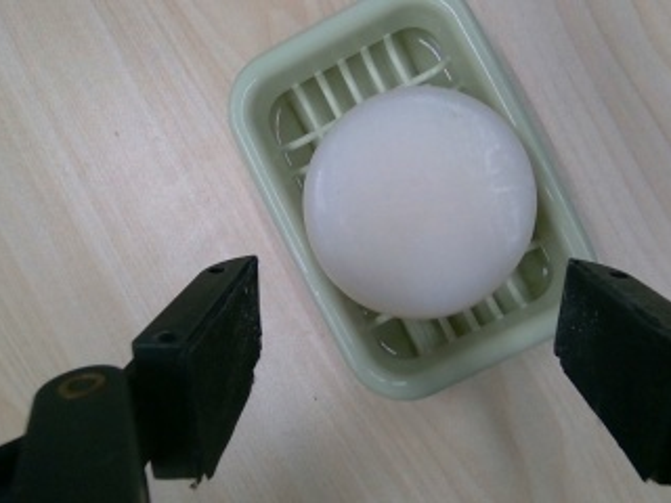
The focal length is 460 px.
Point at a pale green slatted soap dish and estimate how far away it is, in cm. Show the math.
Position in the image: (391, 45)
Edges: (292, 251), (535, 129)
Apparent size = sqrt((535 - 292)^2 + (251 - 129)^2) = 272 px
Actual size: about 8.2 cm
Depth = focal length * actual size / apparent size = 460 * 8.2 / 272 = 13.9 cm
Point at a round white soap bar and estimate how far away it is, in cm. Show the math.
Position in the image: (422, 198)
Edges: (420, 86), (420, 317)
Apparent size = 317 - 86 = 231 px
Actual size: about 6.2 cm
Depth = focal length * actual size / apparent size = 460 * 6.2 / 231 = 12.3 cm
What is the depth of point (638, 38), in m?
0.166
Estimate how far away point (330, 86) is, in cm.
15.5
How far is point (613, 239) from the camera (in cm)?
16.9
